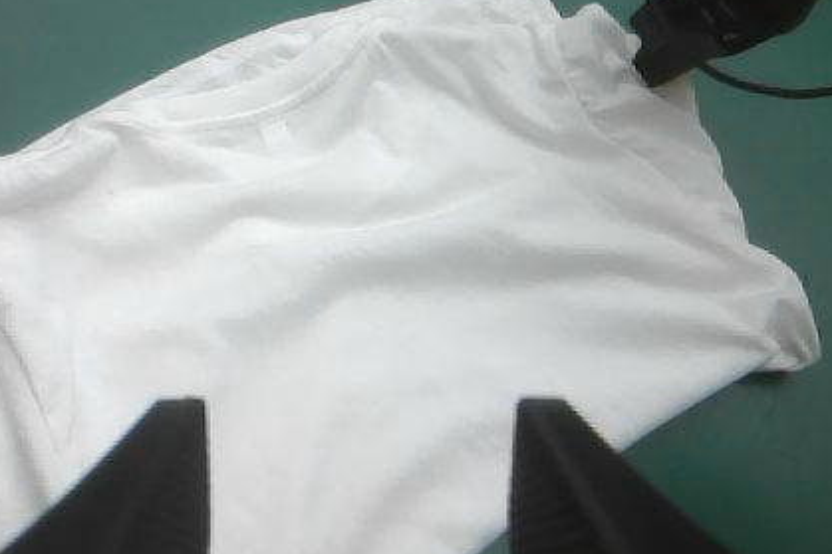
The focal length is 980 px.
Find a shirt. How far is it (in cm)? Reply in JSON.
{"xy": [328, 261], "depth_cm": 50.2}
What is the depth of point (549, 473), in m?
0.100
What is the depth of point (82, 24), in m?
0.539
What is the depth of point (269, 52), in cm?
55.0
